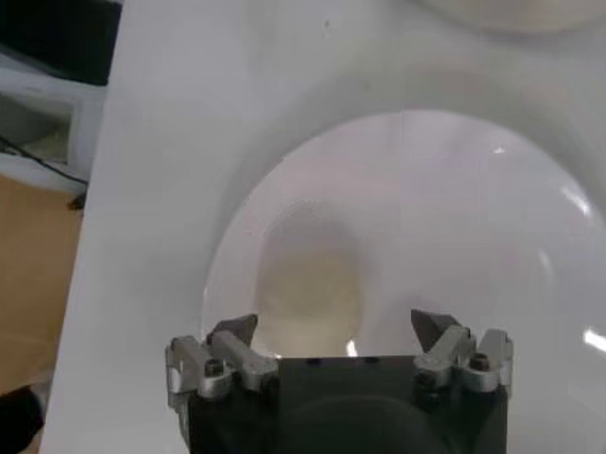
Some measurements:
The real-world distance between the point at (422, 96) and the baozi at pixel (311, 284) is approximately one hundred seventy-two millimetres.
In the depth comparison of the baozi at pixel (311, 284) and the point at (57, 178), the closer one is the baozi at pixel (311, 284).
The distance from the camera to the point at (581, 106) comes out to three hundred nineteen millimetres.
